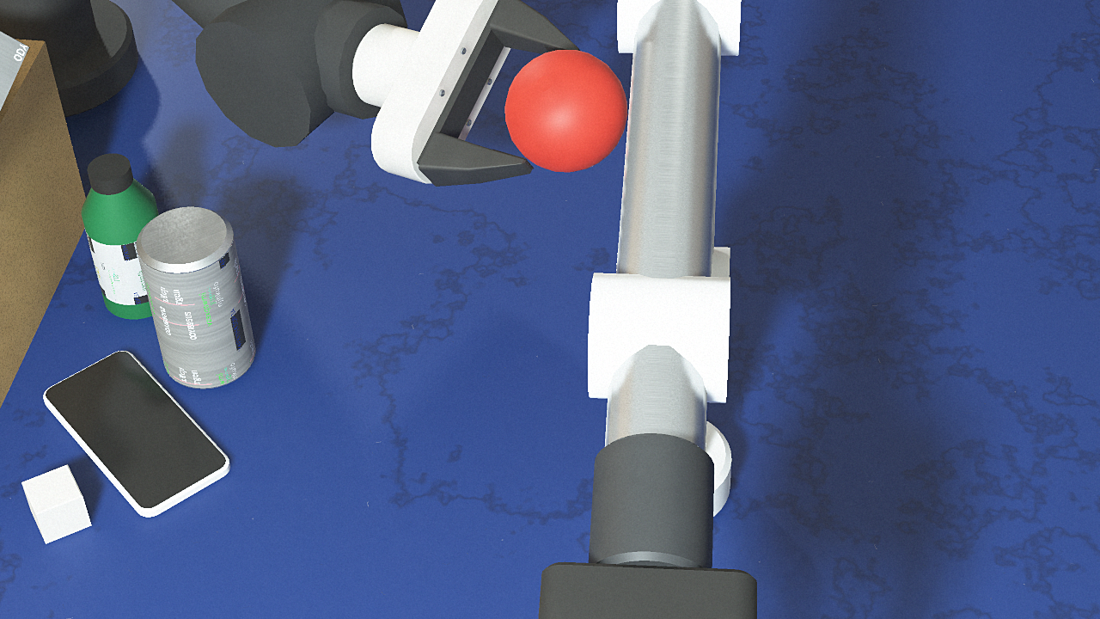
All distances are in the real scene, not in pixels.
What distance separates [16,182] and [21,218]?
0.095ft

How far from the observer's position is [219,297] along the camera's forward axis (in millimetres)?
1361

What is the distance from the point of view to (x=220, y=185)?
1.576m

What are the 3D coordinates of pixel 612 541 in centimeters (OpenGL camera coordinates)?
(2.8, -10.5, -89.9)

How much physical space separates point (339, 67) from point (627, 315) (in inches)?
20.09

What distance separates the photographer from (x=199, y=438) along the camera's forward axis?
4.509 feet

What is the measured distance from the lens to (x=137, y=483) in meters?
1.347

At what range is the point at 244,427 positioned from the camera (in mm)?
1391

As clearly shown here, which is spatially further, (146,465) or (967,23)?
(967,23)

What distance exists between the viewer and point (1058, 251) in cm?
149.3

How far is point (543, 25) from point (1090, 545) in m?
0.506

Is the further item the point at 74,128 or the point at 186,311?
the point at 74,128

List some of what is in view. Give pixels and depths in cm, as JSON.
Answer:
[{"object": "block", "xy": [57, 504], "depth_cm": 130.5}, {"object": "phone", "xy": [137, 433], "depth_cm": 137.9}]

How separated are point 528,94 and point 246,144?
1.228 ft

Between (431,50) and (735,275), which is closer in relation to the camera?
(431,50)

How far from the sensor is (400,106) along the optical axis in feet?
4.502

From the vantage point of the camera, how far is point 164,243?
1348 millimetres

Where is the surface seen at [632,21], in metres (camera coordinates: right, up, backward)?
(0.045, 0.159, -1.097)
